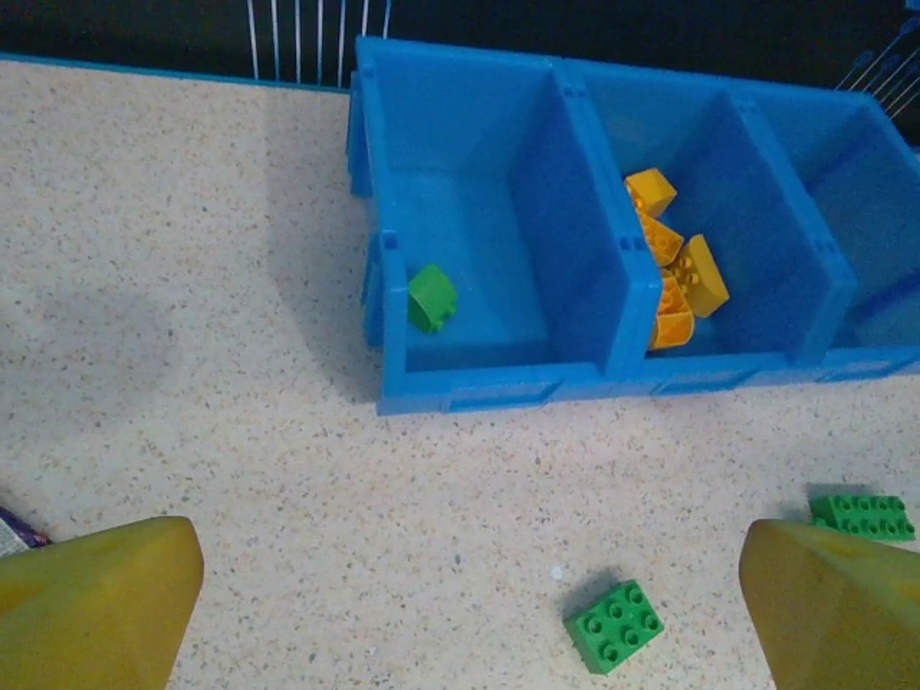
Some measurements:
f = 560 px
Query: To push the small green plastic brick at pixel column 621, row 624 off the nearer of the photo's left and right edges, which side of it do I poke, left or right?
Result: left
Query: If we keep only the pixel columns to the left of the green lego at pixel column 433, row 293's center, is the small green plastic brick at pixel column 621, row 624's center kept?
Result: no
